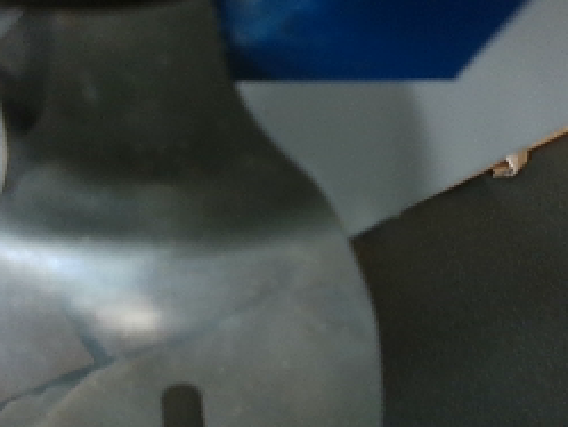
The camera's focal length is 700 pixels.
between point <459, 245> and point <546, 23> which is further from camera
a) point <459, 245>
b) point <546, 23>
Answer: a)
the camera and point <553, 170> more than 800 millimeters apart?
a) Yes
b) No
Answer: b)
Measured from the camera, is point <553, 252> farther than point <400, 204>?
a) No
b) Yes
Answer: b)
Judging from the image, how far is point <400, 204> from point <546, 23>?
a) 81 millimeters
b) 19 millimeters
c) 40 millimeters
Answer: c)
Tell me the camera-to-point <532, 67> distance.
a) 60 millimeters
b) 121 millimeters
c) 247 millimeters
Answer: b)
